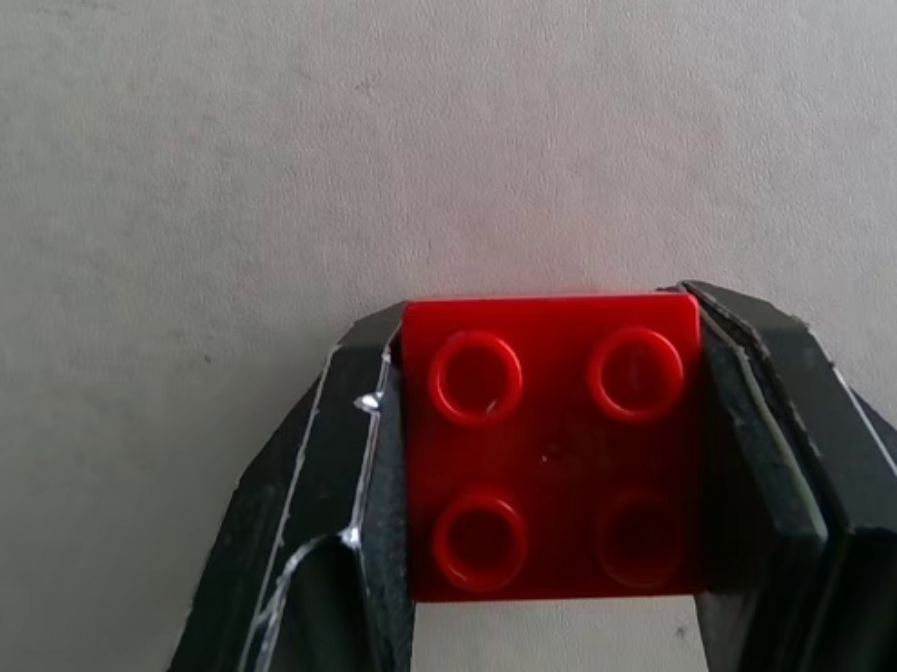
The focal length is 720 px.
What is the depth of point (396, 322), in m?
0.09
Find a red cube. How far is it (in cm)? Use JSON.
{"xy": [552, 407], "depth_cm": 7.5}
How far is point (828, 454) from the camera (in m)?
0.06
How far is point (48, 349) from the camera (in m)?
0.10
